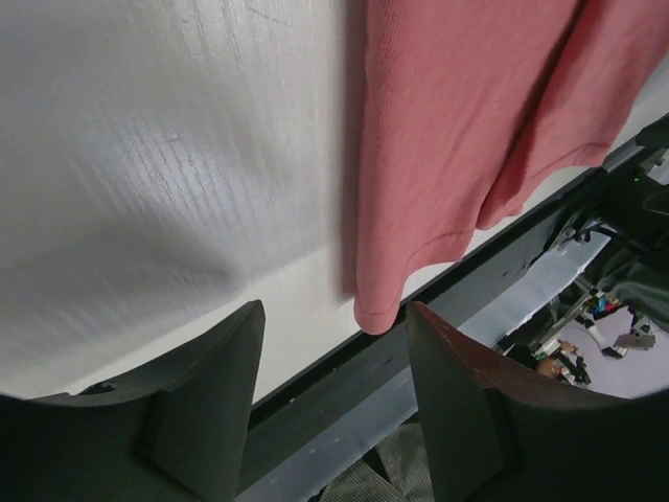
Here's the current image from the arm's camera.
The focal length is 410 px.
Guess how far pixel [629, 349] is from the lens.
315.6 cm
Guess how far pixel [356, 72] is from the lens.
11.5 cm
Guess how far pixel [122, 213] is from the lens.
10.0 cm
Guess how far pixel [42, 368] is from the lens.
11.8 cm
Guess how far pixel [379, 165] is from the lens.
13.5 cm
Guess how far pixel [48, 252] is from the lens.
9.5 cm
